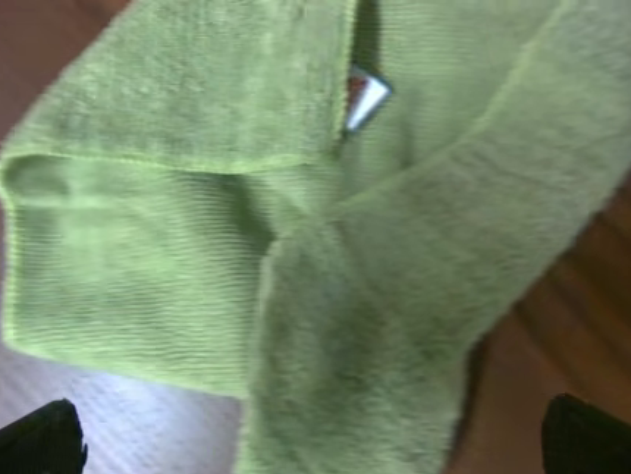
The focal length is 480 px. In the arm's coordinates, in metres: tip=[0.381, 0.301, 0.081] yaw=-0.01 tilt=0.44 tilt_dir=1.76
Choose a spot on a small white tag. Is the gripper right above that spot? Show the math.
Small white tag: at (370, 90)
Where the gripper would land: (324, 356)
Error right in the image ≈ 0.017 m
Error up in the image ≈ 0.099 m
Image right, in the arm's axes = (cos(yaw), sin(yaw)) = (cos(-0.01), sin(-0.01)) = (1.000, -0.010)
Image up, in the arm's axes = (-sin(yaw), cos(yaw)) = (0.010, 1.000)
Move = error right × image right + error up × image up = 0.017 × (1.000, -0.010) + 0.099 × (0.010, 1.000) = (0.018, 0.099) m
Target = tip + move = (0.381, 0.301) + (0.018, 0.099) = (0.399, 0.400) m
Distance to move = √(0.018² + 0.099²) = 0.101 m
Lined up (within 0.02 m)? 0.101 ≥ 0.02, so no
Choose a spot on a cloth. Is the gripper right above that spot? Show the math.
Cloth: at (266, 259)
Where the gripper would land: (324, 356)
Error right in the image ≈ -0.022 m
Error up in the image ≈ 0.036 m
Image right, in the arm's axes = (cos(yaw), sin(yaw)) = (cos(-0.01), sin(-0.01)) = (1.000, -0.010)
Image up, in the arm's axes = (-sin(yaw), cos(yaw)) = (0.010, 1.000)
Move = error right × image right + error up × image up = -0.022 × (1.000, -0.010) + 0.036 × (0.010, 1.000) = (-0.022, 0.036) m
Target = tip + move = (0.381, 0.301) + (-0.022, 0.036) = (0.359, 0.337) m
Distance to move = √((-0.022)² + 0.036²) = 0.042 m
Lined up (within 0.02 m)? 0.042 ≥ 0.02, so no
